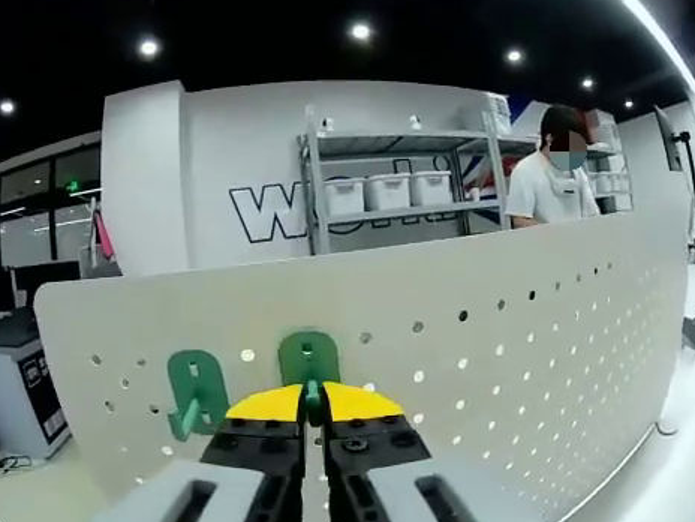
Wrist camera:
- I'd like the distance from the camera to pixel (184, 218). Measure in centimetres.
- 224.7cm
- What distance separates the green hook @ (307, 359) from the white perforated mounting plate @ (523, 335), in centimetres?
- 12.5cm
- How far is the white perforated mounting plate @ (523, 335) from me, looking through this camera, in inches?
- 6.4in
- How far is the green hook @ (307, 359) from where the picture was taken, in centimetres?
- 12.6cm
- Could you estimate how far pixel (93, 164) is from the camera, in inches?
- 94.5in
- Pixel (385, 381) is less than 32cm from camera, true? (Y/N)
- Y
